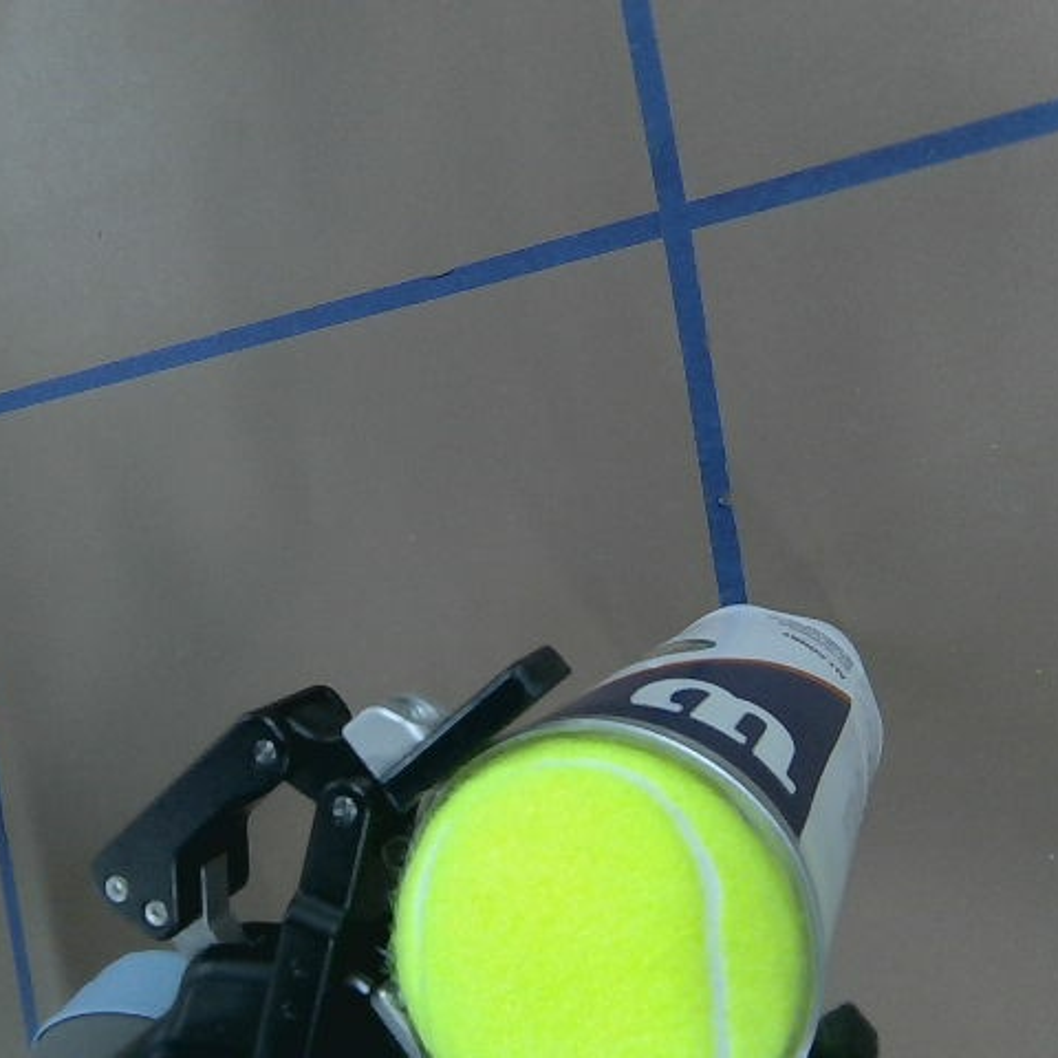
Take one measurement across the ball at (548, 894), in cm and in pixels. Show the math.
Real size ≈ 6.2 cm
Opposite edges: (397, 894), (807, 894)
Apparent size = 807 − 397 = 410 px
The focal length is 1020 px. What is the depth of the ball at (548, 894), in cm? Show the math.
Distance = focal length × real size / apparent size = 1020 × 6.2 / 410 = 15.4 cm
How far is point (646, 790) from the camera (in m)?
0.145
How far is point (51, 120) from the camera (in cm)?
49.4
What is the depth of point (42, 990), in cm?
54.4
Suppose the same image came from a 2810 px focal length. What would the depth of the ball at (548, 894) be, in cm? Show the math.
Distance = focal length × real size / apparent size = 2810 × 6.2 / 410 = 42.5 cm
